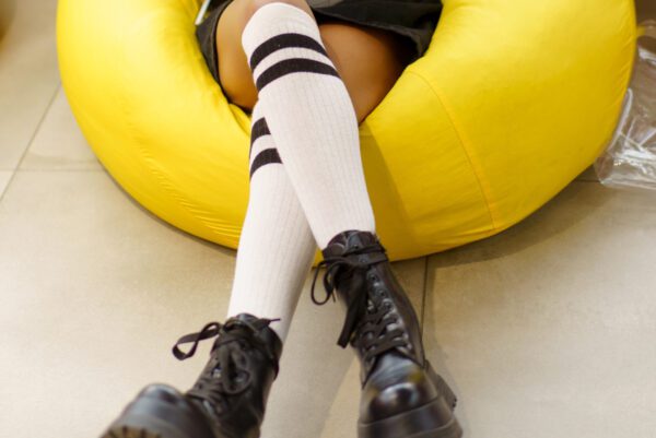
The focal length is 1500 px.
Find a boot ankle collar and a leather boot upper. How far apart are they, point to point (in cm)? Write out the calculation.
Boot ankle collar: at (350, 243), depth ≈ 181.7 cm
Leather boot upper: at (378, 327), depth ≈ 180.5 cm
Gap in the image plane ≈ 10.7 cm
Depth gap = 181.7 − 180.5 = 1.2 cm
Distance = √(gap in the image plane² + depth gap²) = √(10.7² + 1.2²) = 10.8 cm
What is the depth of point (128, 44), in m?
2.172
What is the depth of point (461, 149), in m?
2.021
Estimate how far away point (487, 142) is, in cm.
202.3
